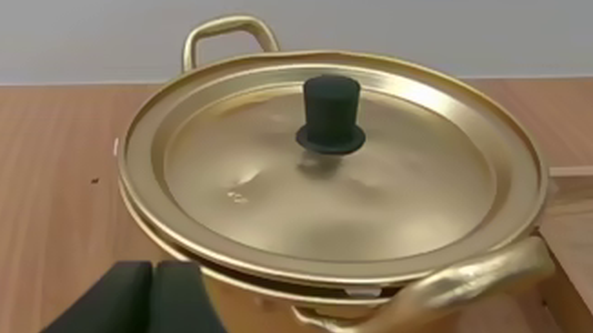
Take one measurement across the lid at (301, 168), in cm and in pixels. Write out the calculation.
Physical size: about 16.7 cm
Endpoints: (120, 168), (544, 168)
Size in the image = 544 - 120 = 424 px
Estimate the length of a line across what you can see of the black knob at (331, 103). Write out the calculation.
Physical size: about 3.1 cm
Endpoints: (331, 75), (331, 153)
Size in the image = 153 - 75 = 78 px
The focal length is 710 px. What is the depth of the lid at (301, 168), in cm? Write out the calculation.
Depth = focal length * physical size / size in the image = 710 * 16.7 / 424 = 28.0 cm
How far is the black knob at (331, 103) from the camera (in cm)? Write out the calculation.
Depth = focal length * physical size / size in the image = 710 * 3.1 / 78 = 28.2 cm
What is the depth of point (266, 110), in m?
0.320
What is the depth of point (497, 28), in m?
0.493
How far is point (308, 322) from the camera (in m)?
0.231
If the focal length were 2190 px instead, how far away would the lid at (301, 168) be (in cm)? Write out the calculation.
Depth = focal length * physical size / size in the image = 2190 * 16.7 / 424 = 86.3 cm
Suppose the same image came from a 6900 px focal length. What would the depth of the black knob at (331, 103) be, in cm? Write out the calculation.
Depth = focal length * physical size / size in the image = 6900 * 3.1 / 78 = 274.2 cm
